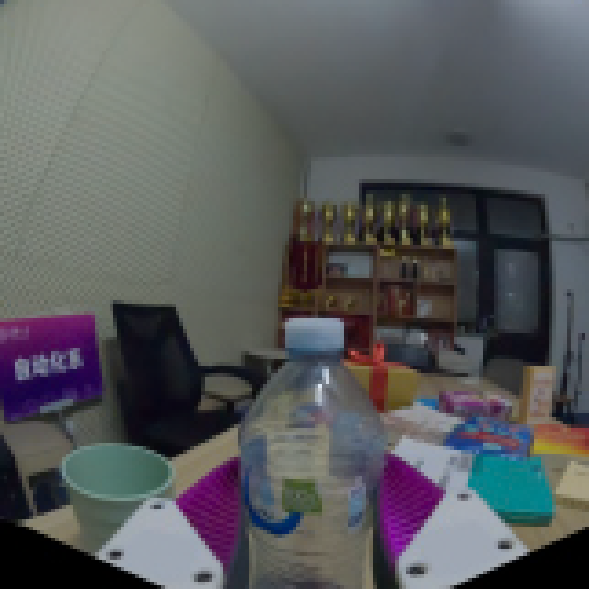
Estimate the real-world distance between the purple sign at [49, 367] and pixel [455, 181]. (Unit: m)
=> 4.08
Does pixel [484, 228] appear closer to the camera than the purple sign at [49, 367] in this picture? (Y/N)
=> N
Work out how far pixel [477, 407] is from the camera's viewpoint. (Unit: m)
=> 0.69
